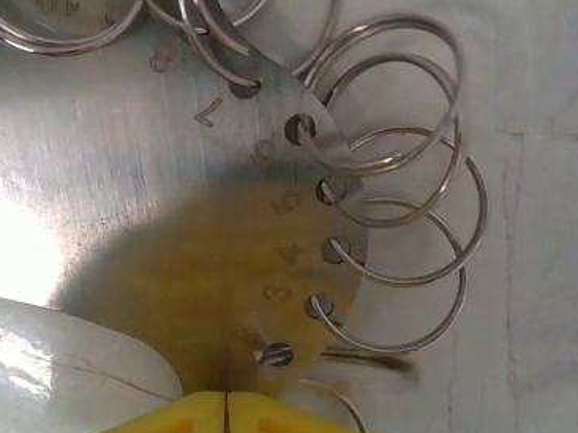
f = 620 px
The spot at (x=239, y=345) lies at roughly 9.5 cm from the camera.
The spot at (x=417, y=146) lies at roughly 9.3 cm from the camera.
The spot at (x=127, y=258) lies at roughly 9.0 cm from the camera.
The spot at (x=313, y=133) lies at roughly 8.7 cm from the camera.
